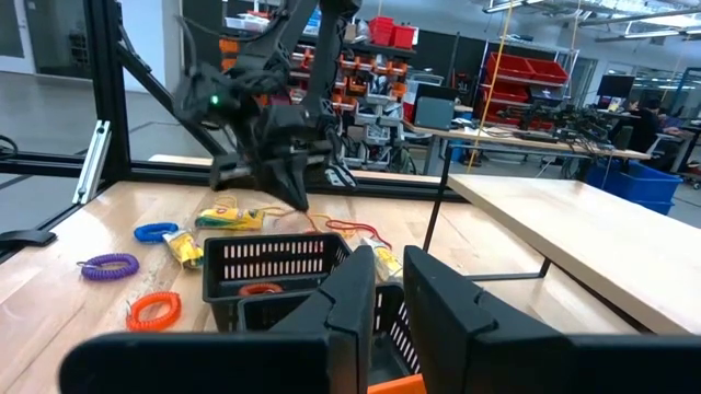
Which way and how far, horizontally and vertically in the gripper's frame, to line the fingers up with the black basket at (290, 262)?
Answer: 8.5 cm to the left; 16.4 cm down
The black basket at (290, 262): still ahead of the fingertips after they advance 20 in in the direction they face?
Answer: No
